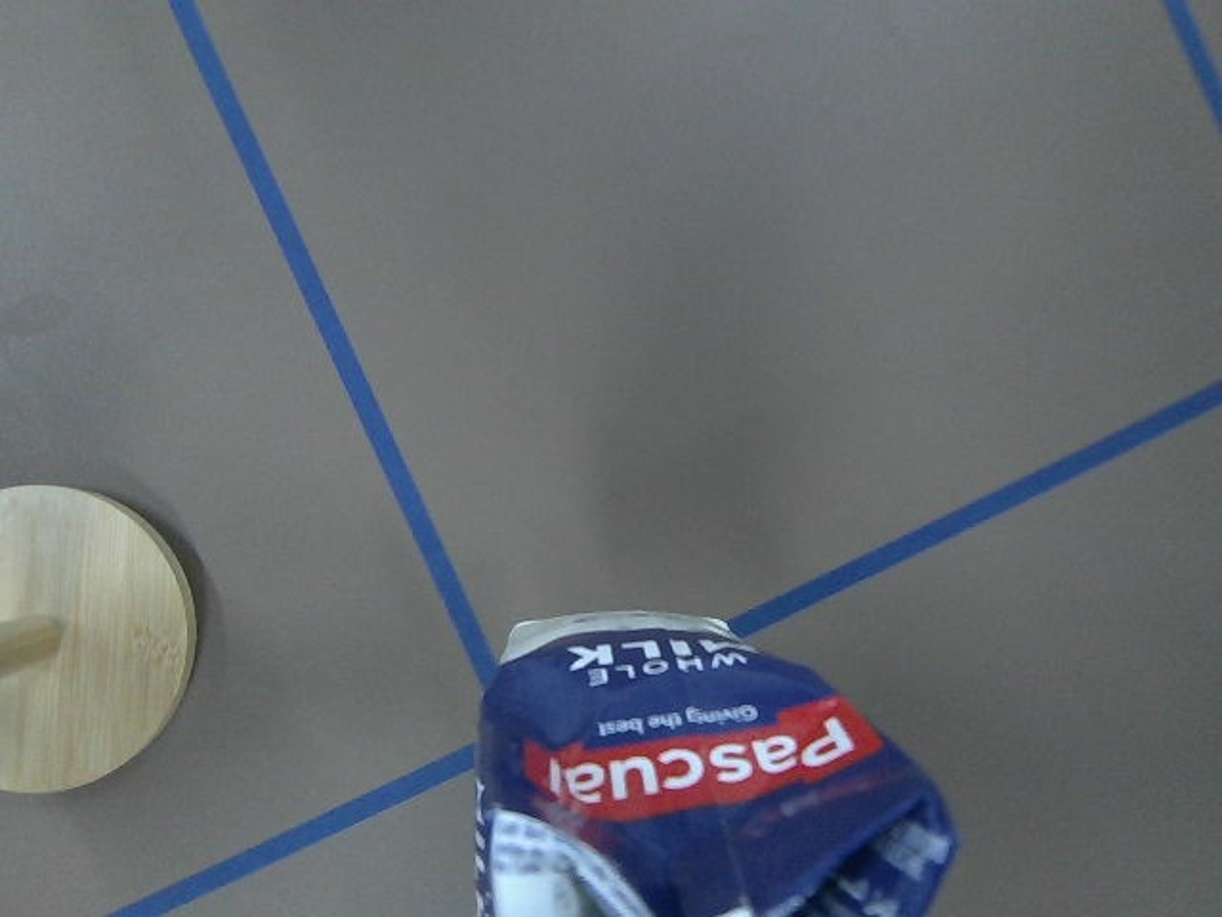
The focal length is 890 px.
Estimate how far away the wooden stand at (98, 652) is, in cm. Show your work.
Physical size ~ 12.0 cm
Endpoints: (98, 495), (98, 778)
Apparent size = 778 - 495 = 283 px
Distance from the camera = focal length * physical size / apparent size = 890 * 12.0 / 283 = 37.7 cm
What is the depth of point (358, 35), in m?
0.392
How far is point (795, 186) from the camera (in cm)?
39.8
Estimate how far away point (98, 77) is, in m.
0.388
